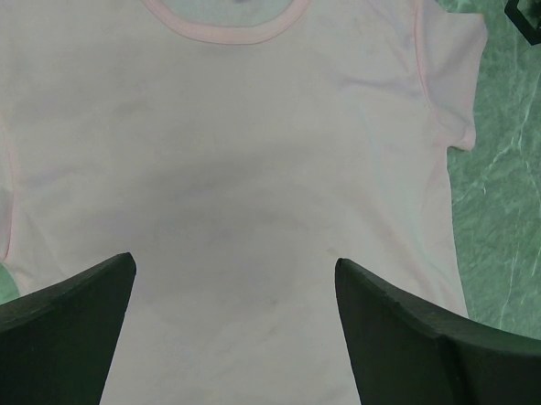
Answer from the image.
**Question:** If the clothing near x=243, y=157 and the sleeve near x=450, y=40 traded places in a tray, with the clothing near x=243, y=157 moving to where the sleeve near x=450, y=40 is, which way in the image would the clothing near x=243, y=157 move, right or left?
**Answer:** right

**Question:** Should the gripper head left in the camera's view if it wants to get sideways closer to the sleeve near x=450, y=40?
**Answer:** no

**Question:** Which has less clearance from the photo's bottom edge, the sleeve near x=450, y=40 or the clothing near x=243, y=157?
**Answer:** the clothing

